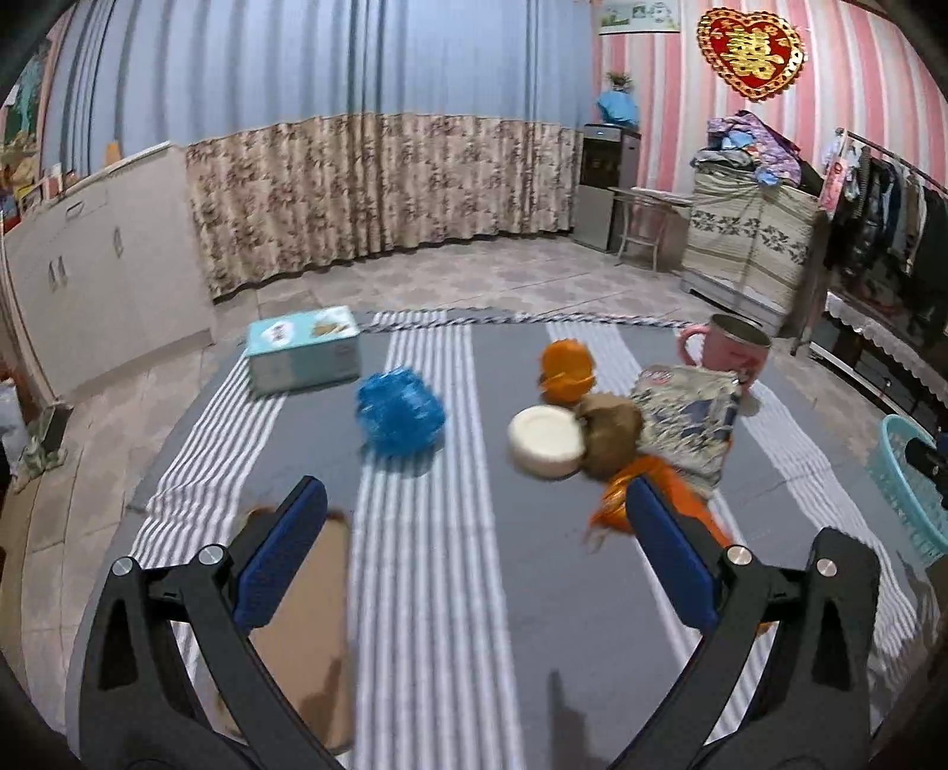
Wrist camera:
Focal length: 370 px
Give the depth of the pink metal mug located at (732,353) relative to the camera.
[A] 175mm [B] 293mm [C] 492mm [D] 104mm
B
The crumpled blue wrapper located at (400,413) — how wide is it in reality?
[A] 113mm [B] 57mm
B
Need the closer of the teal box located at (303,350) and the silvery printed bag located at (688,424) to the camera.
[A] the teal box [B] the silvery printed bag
B
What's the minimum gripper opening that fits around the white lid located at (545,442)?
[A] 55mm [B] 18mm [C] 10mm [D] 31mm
A
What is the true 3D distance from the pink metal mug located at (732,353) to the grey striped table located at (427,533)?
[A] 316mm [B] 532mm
A
